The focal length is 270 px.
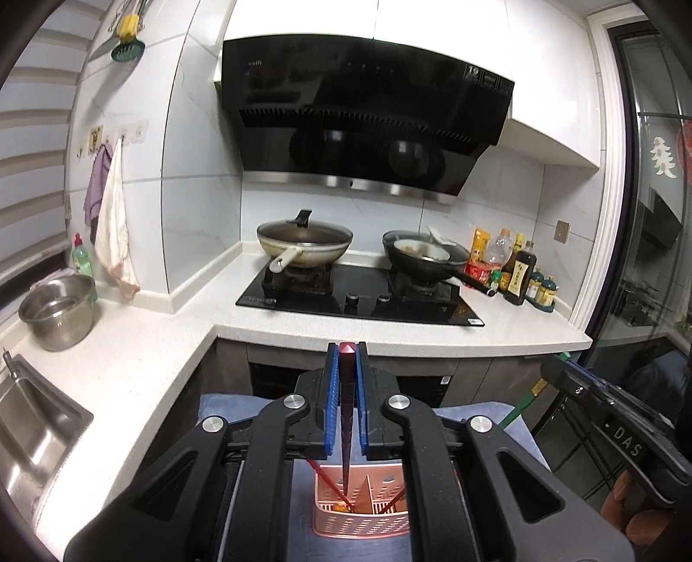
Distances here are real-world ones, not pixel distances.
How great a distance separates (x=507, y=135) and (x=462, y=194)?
0.361 meters

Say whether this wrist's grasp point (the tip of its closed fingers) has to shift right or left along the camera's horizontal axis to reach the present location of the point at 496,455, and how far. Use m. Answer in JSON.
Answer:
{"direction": "right", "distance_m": 0.040}

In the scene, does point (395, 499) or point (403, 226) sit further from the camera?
point (403, 226)

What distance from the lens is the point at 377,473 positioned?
255 millimetres

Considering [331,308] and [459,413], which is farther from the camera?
[331,308]

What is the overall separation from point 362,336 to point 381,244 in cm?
60.0

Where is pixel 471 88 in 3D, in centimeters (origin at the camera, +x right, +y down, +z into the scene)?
(36.9, -56.8, 56.9)

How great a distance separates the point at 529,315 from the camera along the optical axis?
86.7 cm

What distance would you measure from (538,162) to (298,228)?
1235mm

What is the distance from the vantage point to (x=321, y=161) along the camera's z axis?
3.017 feet

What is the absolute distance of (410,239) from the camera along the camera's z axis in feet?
3.233

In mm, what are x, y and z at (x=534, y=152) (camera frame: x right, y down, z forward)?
(848, -579, 874)

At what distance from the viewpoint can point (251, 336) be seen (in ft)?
2.050

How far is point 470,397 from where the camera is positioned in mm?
758

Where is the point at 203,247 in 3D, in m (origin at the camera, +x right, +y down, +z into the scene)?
(-0.470, -0.107, 0.780)

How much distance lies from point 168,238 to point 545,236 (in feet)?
5.013

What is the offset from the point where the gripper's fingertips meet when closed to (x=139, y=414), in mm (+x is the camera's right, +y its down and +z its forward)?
(-354, 194, 177)

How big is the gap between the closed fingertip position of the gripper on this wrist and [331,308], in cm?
63.5

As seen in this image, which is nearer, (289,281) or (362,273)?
(289,281)

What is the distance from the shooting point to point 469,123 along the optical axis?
656mm

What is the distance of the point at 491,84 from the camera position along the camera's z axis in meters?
0.546

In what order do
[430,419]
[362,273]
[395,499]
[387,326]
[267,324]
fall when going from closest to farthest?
[430,419]
[395,499]
[267,324]
[387,326]
[362,273]

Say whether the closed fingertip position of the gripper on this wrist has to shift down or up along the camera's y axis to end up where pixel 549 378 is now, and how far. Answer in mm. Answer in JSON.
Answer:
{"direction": "down", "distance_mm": 31}

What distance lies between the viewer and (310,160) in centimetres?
91.8

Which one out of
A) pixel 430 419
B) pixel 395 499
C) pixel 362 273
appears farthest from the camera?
pixel 362 273

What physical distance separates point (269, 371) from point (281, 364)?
5.2 centimetres

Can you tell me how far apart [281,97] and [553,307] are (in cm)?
132.1
